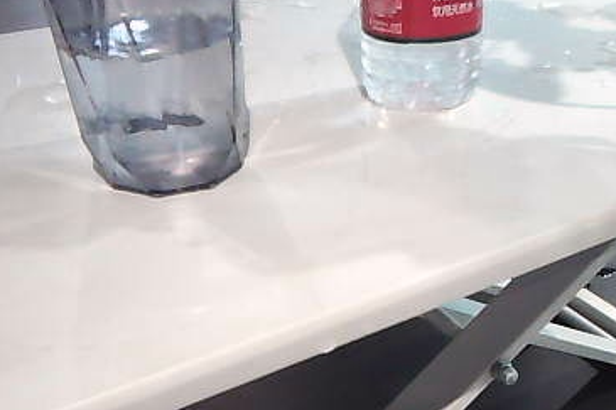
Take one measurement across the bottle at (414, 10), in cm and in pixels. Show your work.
Actual size ≈ 6.3 cm
Edge pixels: (362, 10), (481, 10)
Size in the image = 481 - 362 = 119 px
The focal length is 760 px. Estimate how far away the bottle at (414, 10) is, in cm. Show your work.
Distance from the camera = focal length × actual size / size in the image = 760 × 6.3 / 119 = 40.2 cm
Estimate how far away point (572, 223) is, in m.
0.320
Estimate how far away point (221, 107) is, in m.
0.342
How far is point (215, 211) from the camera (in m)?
0.335
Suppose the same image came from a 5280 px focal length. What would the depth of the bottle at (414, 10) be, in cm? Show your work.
Distance from the camera = focal length × actual size / size in the image = 5280 × 6.3 / 119 = 279.5 cm
